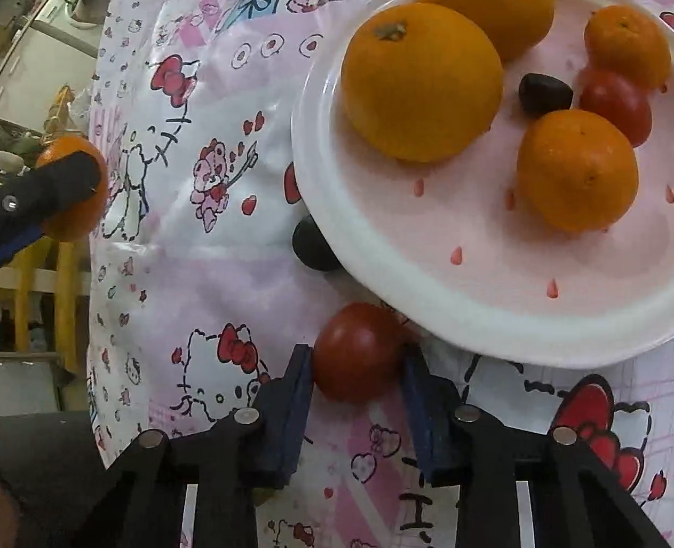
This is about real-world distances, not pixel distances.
Q1. What's the length of the vector from the spot at pixel column 600, row 129 to the spot at pixel column 380, row 401?
A1. About 13 cm

Q2. What's the length of the vector from the spot at pixel column 340, row 537 to the spot at pixel column 466, row 237?
A2. About 14 cm

Q3. What's the length of the vector from the spot at pixel column 497, row 15 to the spot at pixel column 387, row 31?
A3. About 5 cm

Q4. Estimate the distance from the camera to the spot at pixel column 600, row 129.
A4. About 7 cm

Q5. Find the depth of the spot at pixel column 340, row 537.
A5. About 11 cm

Q6. How far off is the spot at pixel column 497, row 15 from whoever took this picture?
A6. About 9 cm

Q7. what's the gap in depth from the spot at pixel column 387, row 31 to the spot at pixel column 380, row 401
A7. About 4 cm

Q8. The spot at pixel column 466, row 200 is how far from the camera?
A8. About 12 cm

